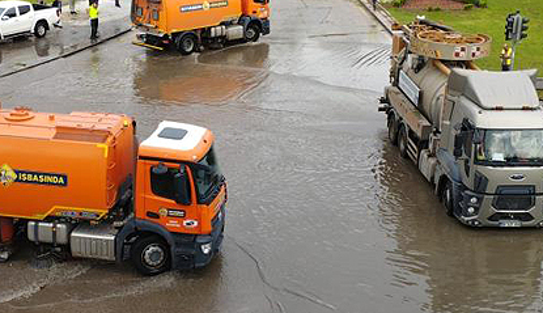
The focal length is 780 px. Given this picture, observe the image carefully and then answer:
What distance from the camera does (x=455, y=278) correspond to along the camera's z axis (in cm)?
1524

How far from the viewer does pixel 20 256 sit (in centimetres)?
1507

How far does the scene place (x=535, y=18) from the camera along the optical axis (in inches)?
1582

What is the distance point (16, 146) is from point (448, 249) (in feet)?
29.4

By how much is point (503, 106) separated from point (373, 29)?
71.9ft

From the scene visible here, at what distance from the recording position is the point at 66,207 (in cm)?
1423

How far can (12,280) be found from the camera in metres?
14.1

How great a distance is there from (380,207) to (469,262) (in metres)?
2.91

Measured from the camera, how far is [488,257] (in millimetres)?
16211

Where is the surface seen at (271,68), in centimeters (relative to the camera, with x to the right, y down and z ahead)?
(-1, -347, 3077)

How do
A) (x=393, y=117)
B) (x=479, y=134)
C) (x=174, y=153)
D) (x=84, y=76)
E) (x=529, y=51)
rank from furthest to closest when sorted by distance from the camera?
(x=529, y=51) > (x=84, y=76) > (x=393, y=117) > (x=479, y=134) > (x=174, y=153)

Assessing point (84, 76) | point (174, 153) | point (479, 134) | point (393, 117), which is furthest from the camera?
point (84, 76)

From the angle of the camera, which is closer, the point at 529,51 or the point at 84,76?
the point at 84,76

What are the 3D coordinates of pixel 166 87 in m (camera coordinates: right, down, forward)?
(-3.72, -2.46, 27.35)

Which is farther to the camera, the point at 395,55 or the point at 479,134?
the point at 395,55

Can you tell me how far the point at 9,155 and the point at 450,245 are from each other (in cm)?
916

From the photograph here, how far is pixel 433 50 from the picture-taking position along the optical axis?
20.3m

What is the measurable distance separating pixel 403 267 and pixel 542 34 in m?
24.4

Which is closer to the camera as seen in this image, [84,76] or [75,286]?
[75,286]

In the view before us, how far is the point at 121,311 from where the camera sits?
1332 centimetres

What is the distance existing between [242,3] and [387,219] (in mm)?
19343

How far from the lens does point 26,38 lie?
111 feet

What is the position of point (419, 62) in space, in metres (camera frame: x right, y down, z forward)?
(4.07, -2.61, 21.85)
